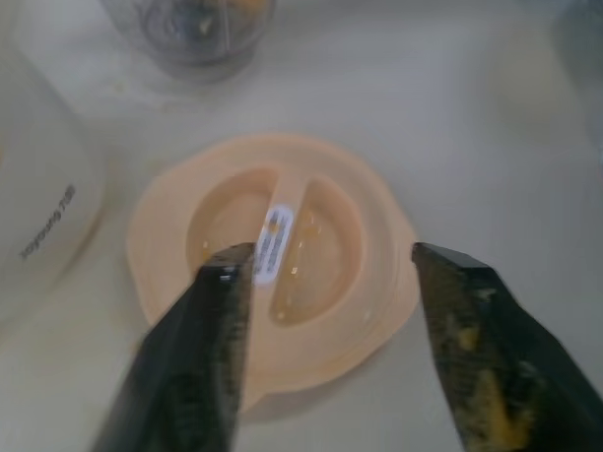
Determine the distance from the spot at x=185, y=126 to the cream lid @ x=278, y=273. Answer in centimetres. About 11.2 centimetres
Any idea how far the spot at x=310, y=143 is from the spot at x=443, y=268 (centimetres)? About 12.3 centimetres
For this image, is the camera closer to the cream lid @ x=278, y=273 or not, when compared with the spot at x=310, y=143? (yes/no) Yes
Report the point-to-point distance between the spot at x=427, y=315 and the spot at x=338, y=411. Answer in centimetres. About 7.6 centimetres
